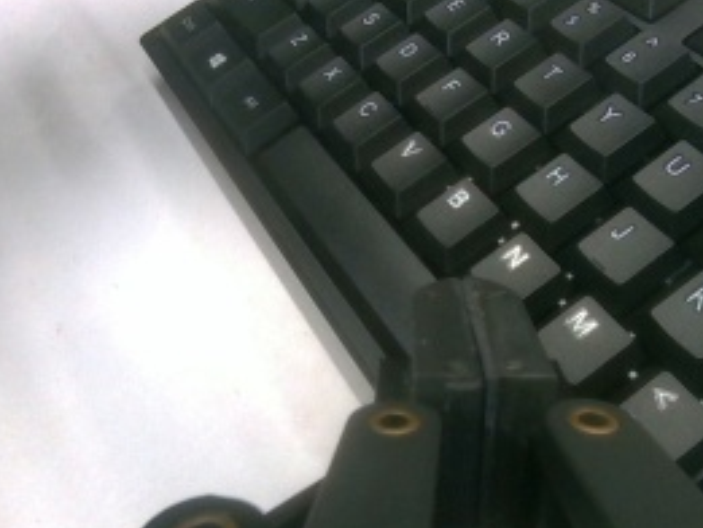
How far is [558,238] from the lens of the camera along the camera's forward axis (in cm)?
11.4

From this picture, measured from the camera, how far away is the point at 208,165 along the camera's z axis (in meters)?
0.181

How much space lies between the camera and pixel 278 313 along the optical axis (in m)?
0.148

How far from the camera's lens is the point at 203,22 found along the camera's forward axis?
187 mm

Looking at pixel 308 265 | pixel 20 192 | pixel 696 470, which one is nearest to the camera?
pixel 696 470

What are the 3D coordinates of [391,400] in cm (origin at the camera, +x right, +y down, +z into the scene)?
(0.5, 1.8, 7.6)

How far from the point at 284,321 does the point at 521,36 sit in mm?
91

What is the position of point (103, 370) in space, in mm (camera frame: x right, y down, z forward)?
(-62, 27, 154)

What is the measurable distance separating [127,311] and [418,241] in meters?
0.083

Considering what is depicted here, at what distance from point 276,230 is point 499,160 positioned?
2.17 inches

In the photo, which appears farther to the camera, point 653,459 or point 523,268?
point 523,268

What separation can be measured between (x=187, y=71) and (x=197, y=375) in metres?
0.092

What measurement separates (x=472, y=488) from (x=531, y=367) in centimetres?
1.7

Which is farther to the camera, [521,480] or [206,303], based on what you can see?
[206,303]

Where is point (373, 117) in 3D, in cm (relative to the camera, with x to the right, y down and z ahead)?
(0.6, -3.6, 14.5)

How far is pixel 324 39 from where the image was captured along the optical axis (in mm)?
172

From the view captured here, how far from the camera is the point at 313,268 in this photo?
0.134 metres

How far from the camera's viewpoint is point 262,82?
0.543ft

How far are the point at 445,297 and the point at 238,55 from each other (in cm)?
11.7

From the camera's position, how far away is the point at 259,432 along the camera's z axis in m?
0.133

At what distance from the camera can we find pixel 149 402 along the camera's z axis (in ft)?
0.475

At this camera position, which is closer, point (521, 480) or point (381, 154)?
point (521, 480)

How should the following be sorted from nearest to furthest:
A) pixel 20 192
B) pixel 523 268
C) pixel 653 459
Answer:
pixel 653 459 < pixel 523 268 < pixel 20 192
